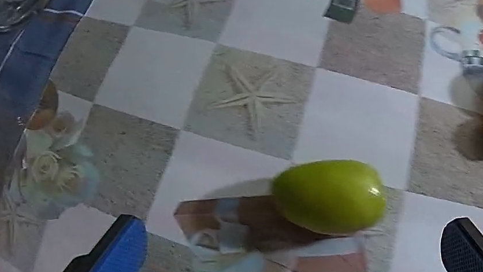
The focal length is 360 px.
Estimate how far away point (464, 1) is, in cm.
24.8
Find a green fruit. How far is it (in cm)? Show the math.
Position in the image: (337, 198)
Edges: (274, 197), (385, 197)
Span in pixels = 385 - 274 = 111 px
Actual span ≈ 5.3 cm
Distance from the camera = focal length × actual span / span in pixels = 360 × 5.3 / 111 = 17.2 cm
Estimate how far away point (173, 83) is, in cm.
21.5
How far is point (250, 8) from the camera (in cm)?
23.8
